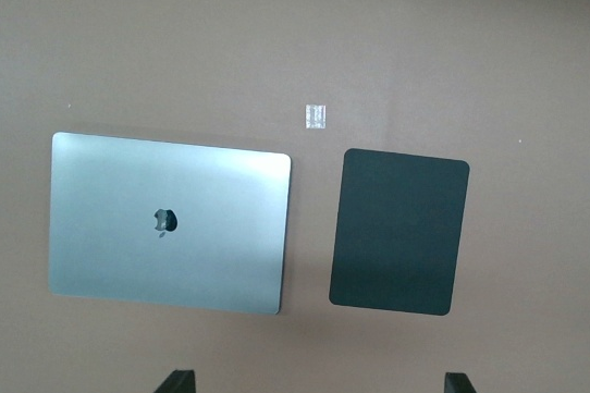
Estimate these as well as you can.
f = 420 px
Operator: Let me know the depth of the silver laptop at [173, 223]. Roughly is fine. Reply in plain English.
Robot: The depth is 54 centimeters.
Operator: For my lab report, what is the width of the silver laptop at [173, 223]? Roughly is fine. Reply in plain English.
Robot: That'd be about 21 centimeters.
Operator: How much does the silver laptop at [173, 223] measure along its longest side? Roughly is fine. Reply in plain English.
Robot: About 30 centimeters.
